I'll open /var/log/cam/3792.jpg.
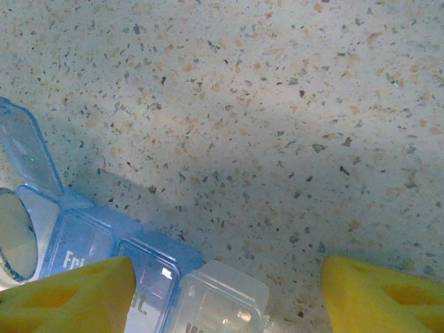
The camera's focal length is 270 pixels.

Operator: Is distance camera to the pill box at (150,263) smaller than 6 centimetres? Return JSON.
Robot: {"estimate": false}
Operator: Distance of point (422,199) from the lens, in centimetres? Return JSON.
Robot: {"estimate_cm": 8.8}
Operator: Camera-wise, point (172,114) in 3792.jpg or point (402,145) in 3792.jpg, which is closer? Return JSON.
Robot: {"estimate": "point (402,145) in 3792.jpg"}
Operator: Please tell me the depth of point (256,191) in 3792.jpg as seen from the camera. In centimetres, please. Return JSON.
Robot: {"estimate_cm": 10.5}
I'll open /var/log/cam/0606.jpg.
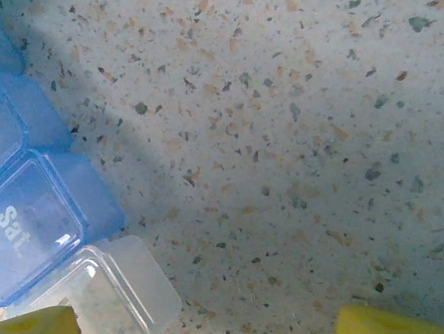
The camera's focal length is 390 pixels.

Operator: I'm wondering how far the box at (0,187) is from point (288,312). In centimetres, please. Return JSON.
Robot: {"estimate_cm": 8.2}
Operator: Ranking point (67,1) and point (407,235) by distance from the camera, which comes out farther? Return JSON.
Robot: {"estimate": "point (67,1)"}
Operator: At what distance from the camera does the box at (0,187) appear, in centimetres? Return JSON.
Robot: {"estimate_cm": 9.8}
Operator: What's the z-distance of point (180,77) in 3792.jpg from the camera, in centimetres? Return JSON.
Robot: {"estimate_cm": 11.7}
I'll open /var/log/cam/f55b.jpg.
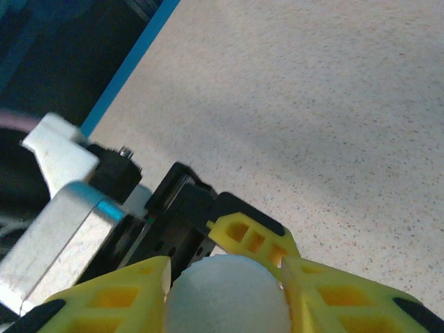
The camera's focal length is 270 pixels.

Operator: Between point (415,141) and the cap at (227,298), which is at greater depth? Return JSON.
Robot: {"estimate": "point (415,141)"}
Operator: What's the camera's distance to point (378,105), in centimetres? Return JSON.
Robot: {"estimate_cm": 34.3}
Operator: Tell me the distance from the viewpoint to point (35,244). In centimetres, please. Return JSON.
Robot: {"estimate_cm": 9.1}
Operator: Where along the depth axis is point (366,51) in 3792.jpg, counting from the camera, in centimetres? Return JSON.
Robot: {"estimate_cm": 9.4}
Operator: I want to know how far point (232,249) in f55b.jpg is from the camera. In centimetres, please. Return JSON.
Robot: {"estimate_cm": 12.5}
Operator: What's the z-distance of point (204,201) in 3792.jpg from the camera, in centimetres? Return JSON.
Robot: {"estimate_cm": 11.2}
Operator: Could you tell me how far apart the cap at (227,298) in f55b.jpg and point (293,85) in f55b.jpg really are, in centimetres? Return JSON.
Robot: {"estimate_cm": 38.6}
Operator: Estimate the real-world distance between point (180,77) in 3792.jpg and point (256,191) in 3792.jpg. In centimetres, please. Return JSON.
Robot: {"estimate_cm": 5.9}
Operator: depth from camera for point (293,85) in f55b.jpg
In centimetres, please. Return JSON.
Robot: {"estimate_cm": 41.3}
